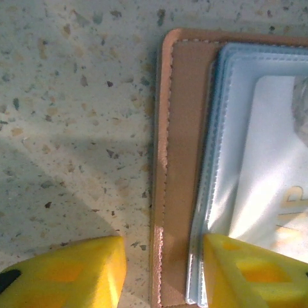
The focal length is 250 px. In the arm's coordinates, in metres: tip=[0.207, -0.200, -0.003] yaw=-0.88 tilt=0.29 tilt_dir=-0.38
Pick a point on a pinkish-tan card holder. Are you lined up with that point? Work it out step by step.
Pinkish-tan card holder: at (174, 160)
Going straight down, the gripper lands at: (161, 245)
Offset right in the image ~ 0.004 m
Offset up in the image ~ 0.034 m
Image right, in the arm's axes = (cos(yaw), sin(yaw)) = (cos(-0.88), sin(-0.88)) = (0.637, -0.771)
Image up, in the arm's axes = (-sin(yaw), cos(yaw)) = (0.771, 0.637)
Move = offset right * image right + offset up * image up = 0.004 * (0.637, -0.771) + 0.034 * (0.771, 0.637) = (0.029, 0.019) m
New position = tip + move = (0.207, -0.200) + (0.029, 0.019) = (0.236, -0.181) m
Distance to move = sqrt(0.029**2 + 0.019**2) = 0.035 m
Lined up (within 0.02 m)? 0.035 >= 0.02, so no
